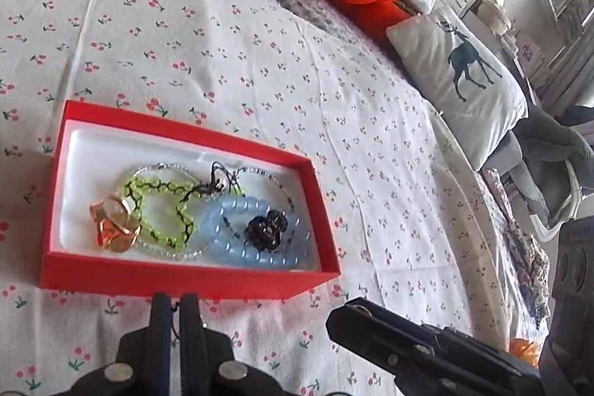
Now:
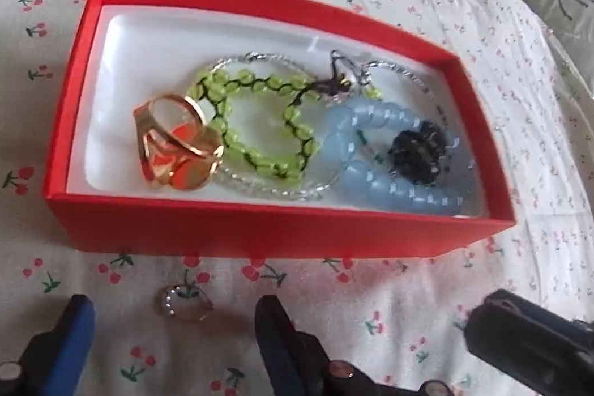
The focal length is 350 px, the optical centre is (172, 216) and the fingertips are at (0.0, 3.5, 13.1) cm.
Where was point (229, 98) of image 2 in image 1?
[144, 196]
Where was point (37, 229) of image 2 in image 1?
[12, 266]
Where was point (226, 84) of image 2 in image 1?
[143, 186]
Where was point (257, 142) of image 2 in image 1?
[159, 224]
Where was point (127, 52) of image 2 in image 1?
[82, 156]
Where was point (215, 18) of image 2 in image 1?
[140, 137]
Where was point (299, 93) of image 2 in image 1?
[187, 193]
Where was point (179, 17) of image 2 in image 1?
[117, 134]
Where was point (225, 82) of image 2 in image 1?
[142, 184]
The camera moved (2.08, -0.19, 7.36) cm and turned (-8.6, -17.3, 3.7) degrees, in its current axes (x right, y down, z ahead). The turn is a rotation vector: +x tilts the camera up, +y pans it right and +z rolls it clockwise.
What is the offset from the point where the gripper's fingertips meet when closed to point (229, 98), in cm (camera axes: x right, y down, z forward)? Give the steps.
Match in image 1: (144, 196)
Lens distortion: too large to triangulate
Estimated depth ~ 11.2 cm
Right of the camera ~ 1.9 cm
Down from the camera ~ -4.0 cm
From the fingertips = (right, down, depth) - fingertips = (1.9, -4.0, 11.2) - (0.0, 3.5, 13.1) = (1.9, -7.5, -1.9) cm
Between the fingers? no
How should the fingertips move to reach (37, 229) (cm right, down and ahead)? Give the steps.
Match in image 1: (12, 266)
Lens distortion: too large to triangulate
Estimated depth ~ 12.5 cm
Right of the camera ~ -5.1 cm
Down from the camera ~ 0.5 cm
From the fingertips = (right, down, depth) - fingertips = (-5.1, 0.5, 12.5) - (0.0, 3.5, 13.1) = (-5.1, -3.0, -0.6) cm
Between the fingers? no
